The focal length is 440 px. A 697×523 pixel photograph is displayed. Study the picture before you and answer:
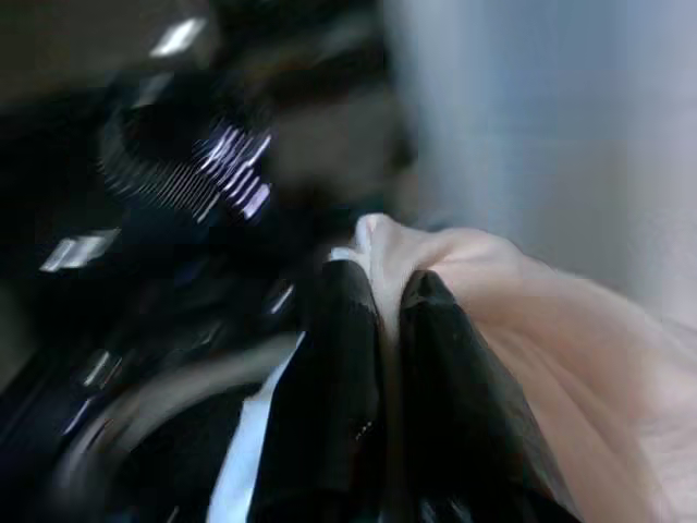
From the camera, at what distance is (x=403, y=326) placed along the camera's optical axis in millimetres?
77

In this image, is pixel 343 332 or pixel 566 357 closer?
pixel 343 332

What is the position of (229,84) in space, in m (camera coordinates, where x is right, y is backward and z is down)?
(-0.202, -0.752, -0.294)

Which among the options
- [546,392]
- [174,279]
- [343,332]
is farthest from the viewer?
[174,279]

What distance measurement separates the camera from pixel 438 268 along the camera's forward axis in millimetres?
105

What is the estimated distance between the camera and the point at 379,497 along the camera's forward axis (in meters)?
0.063

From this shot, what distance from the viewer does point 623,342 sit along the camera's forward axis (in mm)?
107

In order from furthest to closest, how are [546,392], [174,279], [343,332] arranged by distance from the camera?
[174,279] → [546,392] → [343,332]

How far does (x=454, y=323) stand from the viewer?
0.072 metres

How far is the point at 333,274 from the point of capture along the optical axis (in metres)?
0.088

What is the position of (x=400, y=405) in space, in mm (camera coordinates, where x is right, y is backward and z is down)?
(8, -70, 24)

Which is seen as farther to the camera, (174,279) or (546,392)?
(174,279)

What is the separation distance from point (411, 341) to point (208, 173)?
0.730 meters

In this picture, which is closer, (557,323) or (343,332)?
(343,332)

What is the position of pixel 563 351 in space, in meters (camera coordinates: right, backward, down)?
(0.050, -0.102, 0.022)

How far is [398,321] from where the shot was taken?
8.0 centimetres

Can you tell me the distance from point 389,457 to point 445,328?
0.070ft

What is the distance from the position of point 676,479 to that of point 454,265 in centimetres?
6.3

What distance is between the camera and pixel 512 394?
0.202 feet

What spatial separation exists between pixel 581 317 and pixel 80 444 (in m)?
0.848

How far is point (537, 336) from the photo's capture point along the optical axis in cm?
10.3
